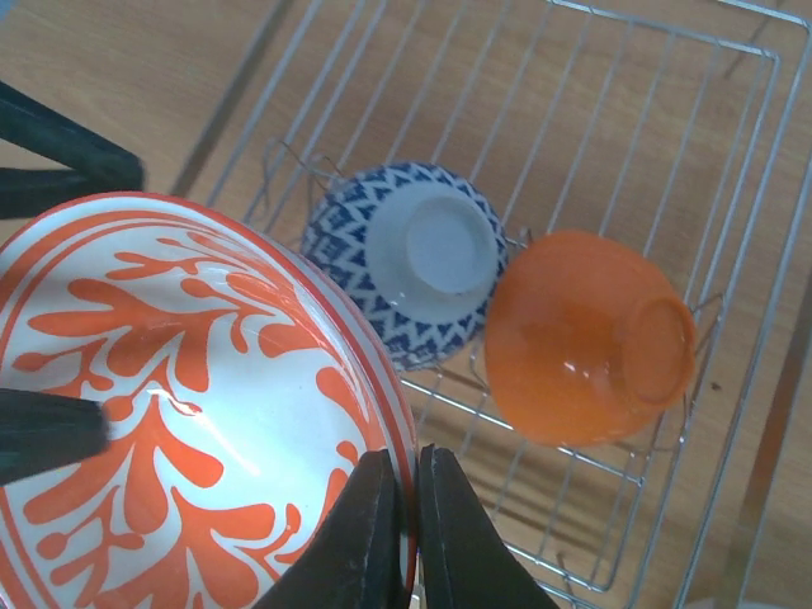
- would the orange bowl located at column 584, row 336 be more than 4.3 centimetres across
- Yes.
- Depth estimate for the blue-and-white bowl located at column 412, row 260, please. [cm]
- That's 22.3 centimetres.
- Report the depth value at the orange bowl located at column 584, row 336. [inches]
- Close to 8.8 inches.
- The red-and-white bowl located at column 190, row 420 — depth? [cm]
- 14.4 centimetres or so.
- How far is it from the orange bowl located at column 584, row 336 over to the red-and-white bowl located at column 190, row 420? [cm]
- I get 16.5 centimetres.
